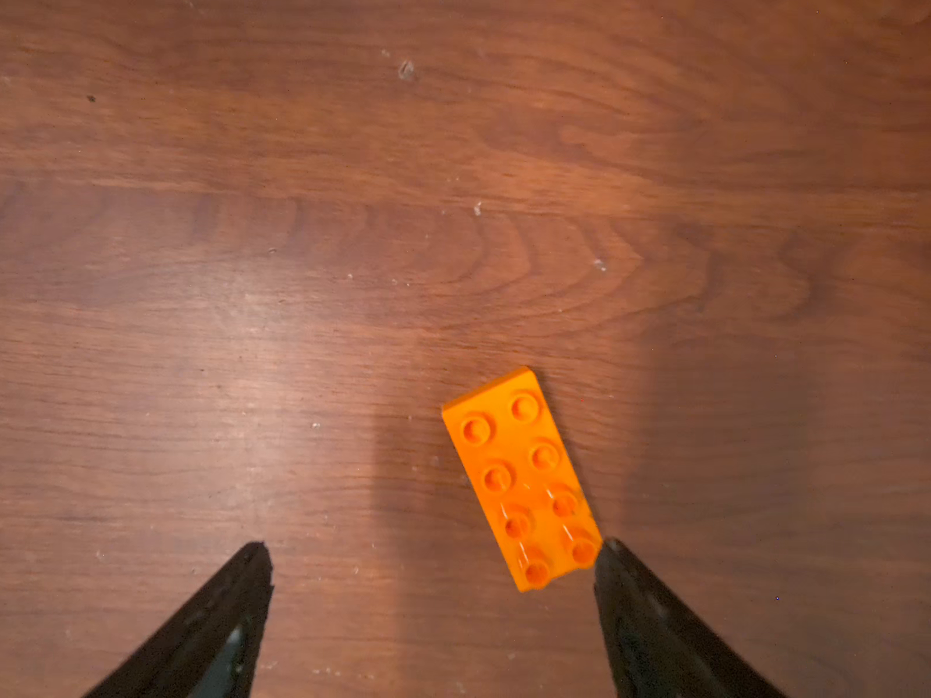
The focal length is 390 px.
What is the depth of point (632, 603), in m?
0.077
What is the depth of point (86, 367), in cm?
13.5
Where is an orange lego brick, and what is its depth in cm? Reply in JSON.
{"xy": [501, 427], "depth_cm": 12.5}
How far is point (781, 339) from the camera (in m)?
0.134
